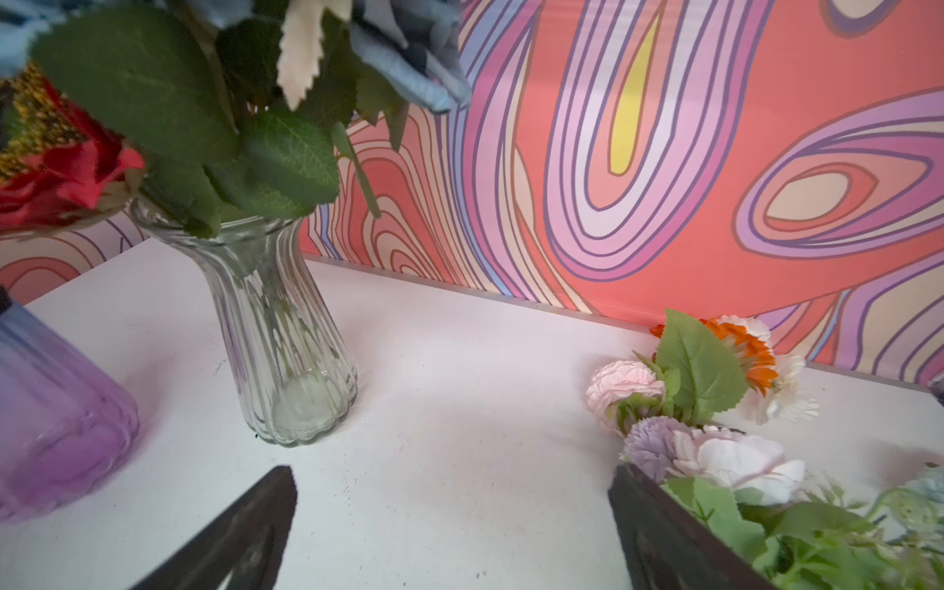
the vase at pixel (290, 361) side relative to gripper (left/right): left
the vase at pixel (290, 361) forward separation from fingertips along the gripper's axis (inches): 5.8
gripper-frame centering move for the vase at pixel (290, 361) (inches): 5.2 to the left, 2.9 down
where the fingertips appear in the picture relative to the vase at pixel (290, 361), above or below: below
